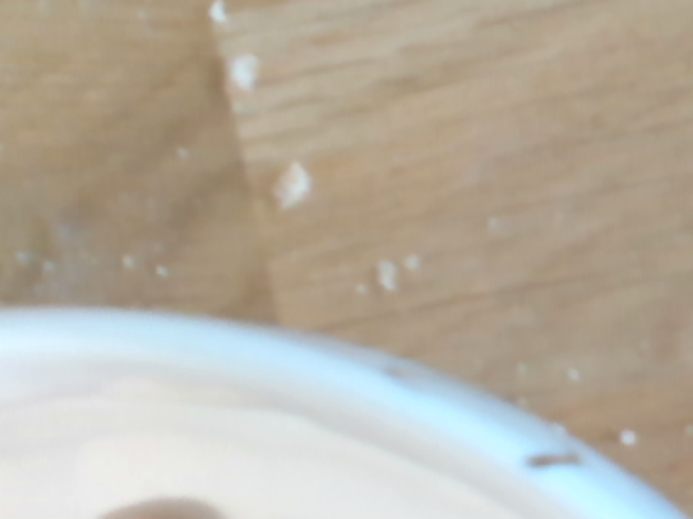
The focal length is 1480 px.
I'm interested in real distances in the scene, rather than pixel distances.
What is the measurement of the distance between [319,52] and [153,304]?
1.35 inches

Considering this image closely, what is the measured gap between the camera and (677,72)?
16.2 centimetres

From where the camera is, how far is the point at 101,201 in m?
0.17

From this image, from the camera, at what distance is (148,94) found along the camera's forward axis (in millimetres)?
172

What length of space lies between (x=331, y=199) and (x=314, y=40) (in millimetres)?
18

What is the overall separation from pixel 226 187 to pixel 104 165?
0.57 inches

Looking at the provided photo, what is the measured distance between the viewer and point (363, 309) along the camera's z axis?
6.58 inches

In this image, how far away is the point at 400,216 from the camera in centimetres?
16.7

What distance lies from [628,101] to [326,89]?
34 mm

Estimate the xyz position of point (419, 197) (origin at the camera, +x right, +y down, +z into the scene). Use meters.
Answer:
(0.008, -0.007, 0.166)

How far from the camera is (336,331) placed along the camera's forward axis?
168mm

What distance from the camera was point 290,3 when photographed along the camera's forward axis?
17.0 cm

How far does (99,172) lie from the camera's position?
17.3 centimetres

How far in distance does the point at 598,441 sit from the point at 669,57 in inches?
1.70

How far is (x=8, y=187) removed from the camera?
17.5cm

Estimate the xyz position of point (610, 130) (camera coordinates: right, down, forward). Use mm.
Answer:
(29, -14, 163)

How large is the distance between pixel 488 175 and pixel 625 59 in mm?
20

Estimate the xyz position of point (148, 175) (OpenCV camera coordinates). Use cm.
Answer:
(-2.2, -1.0, 17.2)
